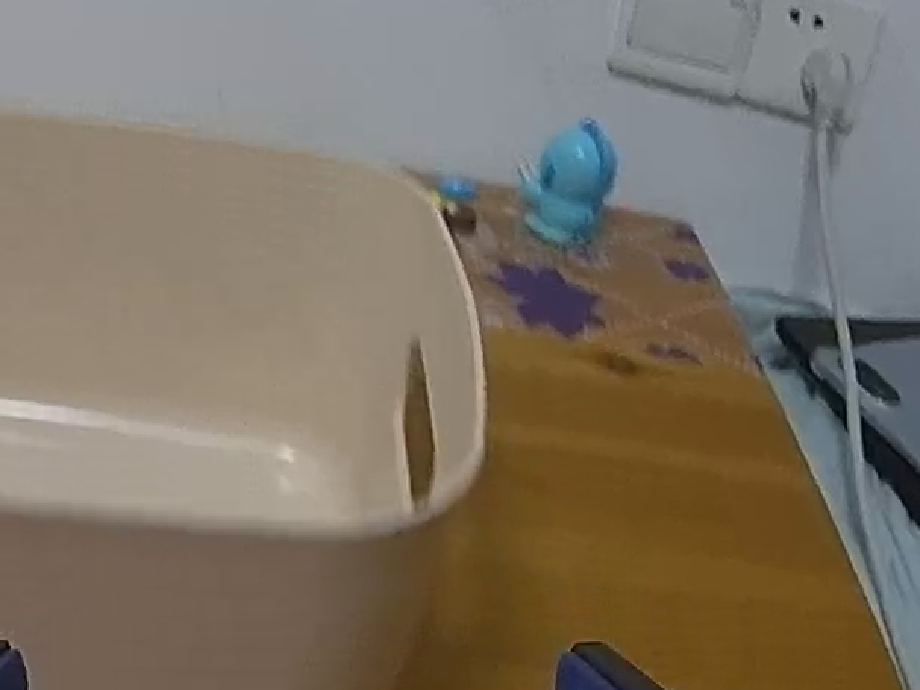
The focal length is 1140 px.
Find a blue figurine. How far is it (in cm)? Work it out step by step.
Position in the image: (570, 181)
Edges: (542, 239), (589, 120)
Apparent span = √((589 − 542)² + (239 − 120)²) = 128 px
Actual span ≈ 7.2 cm
Distance = focal length × actual span ÷ apparent span = 1140 × 7.2 ÷ 128 = 64.1 cm
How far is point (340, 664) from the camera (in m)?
0.222
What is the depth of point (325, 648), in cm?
21.7
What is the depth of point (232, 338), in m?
0.391
